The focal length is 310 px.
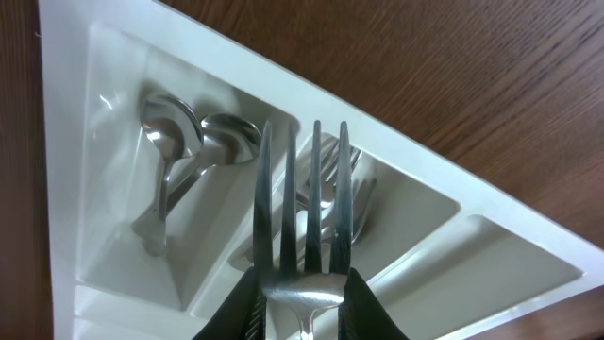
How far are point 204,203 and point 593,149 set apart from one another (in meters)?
0.273

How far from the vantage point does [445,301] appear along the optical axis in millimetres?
267

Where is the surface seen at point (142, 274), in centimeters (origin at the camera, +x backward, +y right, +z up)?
(-28.7, -14.8, -10.0)

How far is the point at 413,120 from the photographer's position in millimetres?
191

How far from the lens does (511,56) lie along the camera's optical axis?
162 millimetres

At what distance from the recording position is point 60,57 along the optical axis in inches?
5.25

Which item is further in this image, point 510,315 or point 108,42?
point 510,315

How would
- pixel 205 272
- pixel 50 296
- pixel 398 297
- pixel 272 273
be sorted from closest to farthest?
pixel 272 273 < pixel 205 272 < pixel 398 297 < pixel 50 296

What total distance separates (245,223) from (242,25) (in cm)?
11.5

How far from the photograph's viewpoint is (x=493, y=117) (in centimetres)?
18.5

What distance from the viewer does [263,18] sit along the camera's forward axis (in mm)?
161

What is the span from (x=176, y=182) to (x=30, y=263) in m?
0.267

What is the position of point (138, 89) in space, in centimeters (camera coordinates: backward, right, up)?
(-17.6, -9.3, 4.6)

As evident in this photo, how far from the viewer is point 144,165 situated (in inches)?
9.12

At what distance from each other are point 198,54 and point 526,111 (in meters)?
0.185

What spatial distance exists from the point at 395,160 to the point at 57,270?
28.5 centimetres

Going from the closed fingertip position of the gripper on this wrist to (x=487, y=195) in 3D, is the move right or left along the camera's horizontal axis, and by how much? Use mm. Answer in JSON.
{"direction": "right", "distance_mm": 100}

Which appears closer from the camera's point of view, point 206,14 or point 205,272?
point 206,14

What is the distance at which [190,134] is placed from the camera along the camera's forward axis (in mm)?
191

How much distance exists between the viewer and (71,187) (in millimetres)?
186

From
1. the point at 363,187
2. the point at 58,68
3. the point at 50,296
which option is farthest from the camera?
the point at 50,296

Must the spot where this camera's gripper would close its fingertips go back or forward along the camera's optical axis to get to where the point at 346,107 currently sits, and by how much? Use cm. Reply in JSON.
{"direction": "forward", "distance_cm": 3.9}

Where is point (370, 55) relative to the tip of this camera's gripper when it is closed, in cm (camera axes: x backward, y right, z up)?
(-7.4, 3.9, 9.7)

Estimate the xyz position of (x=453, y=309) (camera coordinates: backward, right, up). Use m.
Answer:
(-0.258, 0.131, -0.120)

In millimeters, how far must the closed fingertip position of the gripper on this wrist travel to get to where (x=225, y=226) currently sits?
157

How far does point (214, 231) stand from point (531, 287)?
242 mm

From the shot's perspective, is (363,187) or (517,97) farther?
(363,187)
